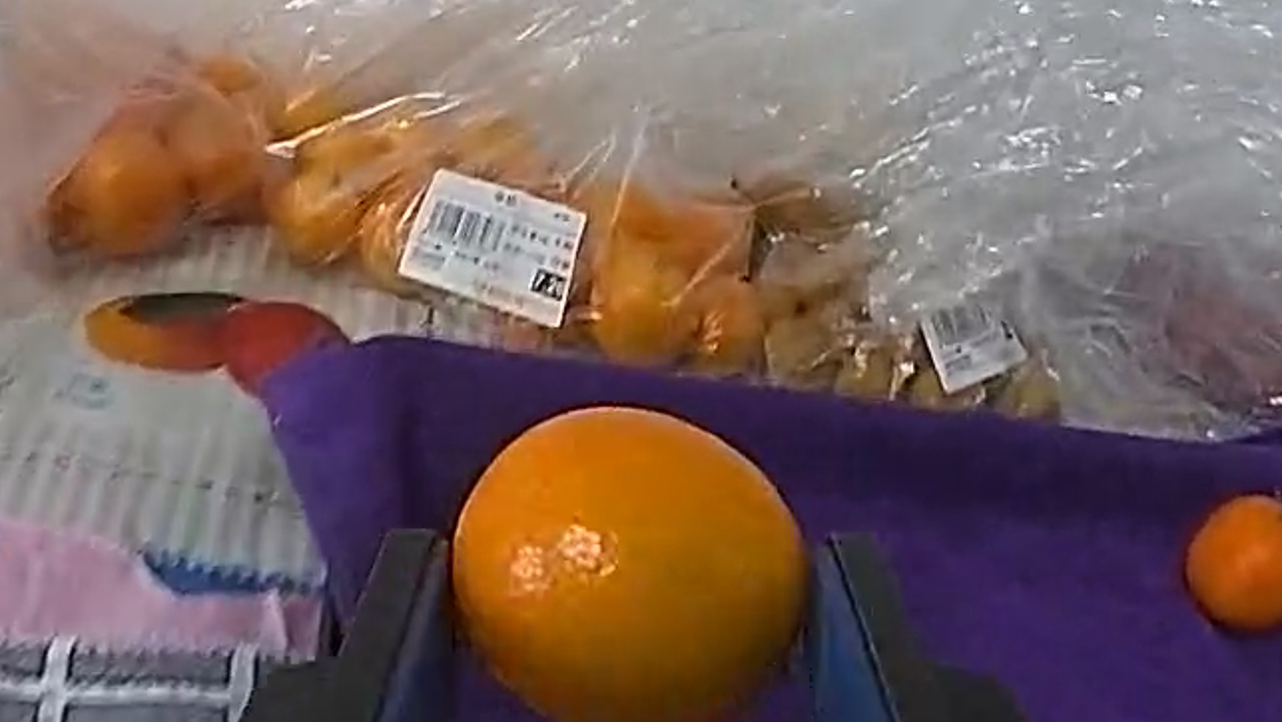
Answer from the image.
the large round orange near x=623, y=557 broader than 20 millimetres Yes.
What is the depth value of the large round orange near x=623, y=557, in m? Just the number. 0.105
